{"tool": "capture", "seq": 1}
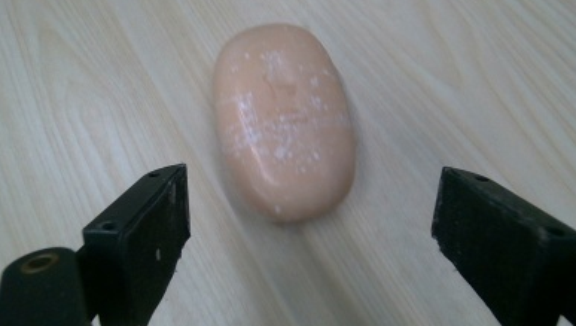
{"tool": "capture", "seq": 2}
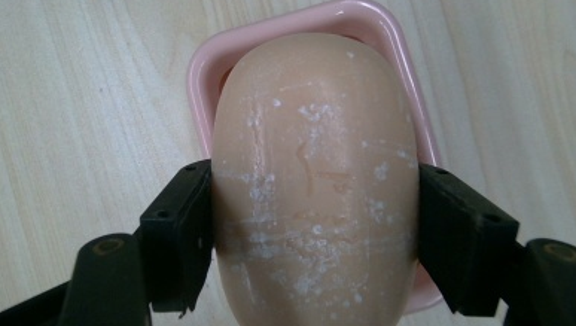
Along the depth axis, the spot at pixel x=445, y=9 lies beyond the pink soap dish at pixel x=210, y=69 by 1.3 in.
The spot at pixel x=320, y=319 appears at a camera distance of 2.8 in.
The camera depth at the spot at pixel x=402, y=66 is 4.9 in.
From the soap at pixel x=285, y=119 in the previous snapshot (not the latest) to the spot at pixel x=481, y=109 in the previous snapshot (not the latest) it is 4.0 in.
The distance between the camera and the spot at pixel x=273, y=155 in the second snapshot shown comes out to 2.8 in.
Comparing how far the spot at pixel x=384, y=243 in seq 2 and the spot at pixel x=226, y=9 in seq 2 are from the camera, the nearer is the spot at pixel x=384, y=243 in seq 2.
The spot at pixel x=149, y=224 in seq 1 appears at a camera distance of 2.8 in.
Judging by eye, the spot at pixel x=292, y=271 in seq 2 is 2.8 in from the camera.
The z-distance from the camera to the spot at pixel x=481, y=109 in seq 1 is 6.4 in.
